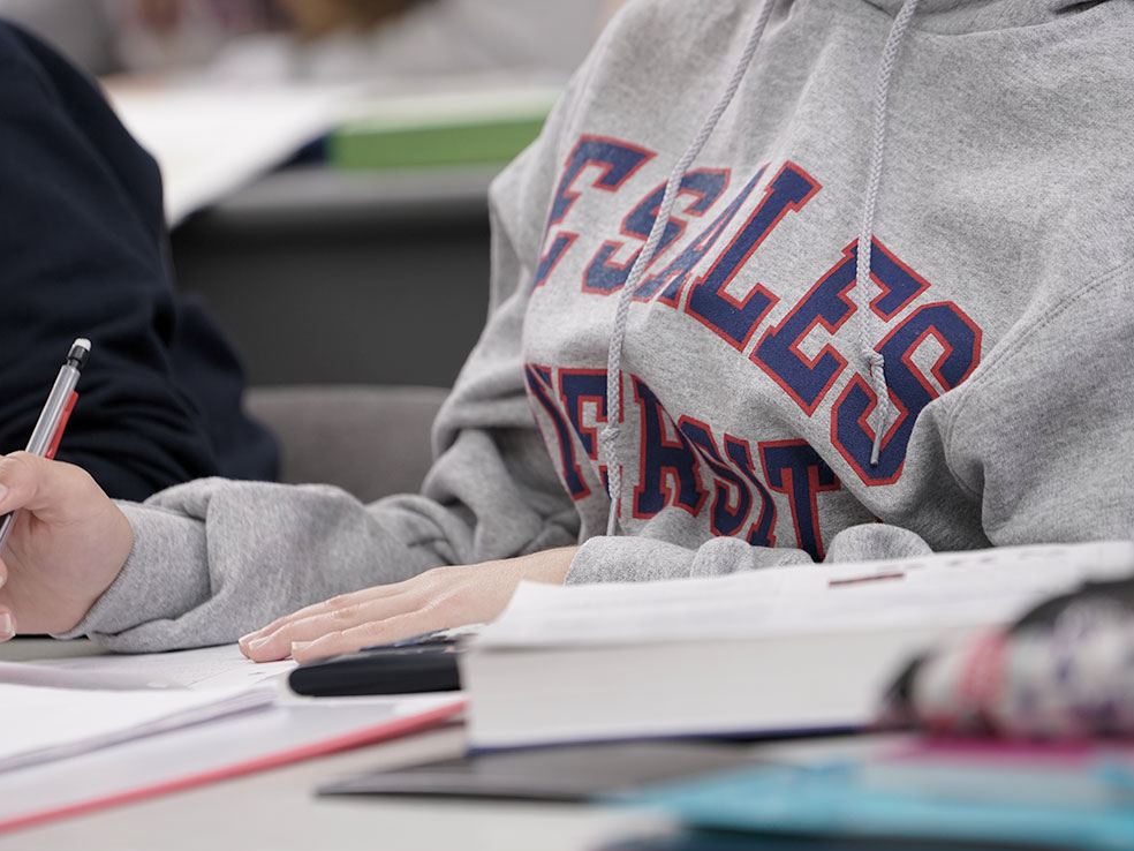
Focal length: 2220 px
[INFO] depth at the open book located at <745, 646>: 73.6 centimetres
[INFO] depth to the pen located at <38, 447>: 102.4 centimetres
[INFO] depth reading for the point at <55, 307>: 118.8 centimetres
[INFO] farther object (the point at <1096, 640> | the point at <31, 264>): The point at <31, 264>
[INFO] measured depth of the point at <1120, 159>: 102.3 centimetres
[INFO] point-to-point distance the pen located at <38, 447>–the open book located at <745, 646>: 42.0 centimetres
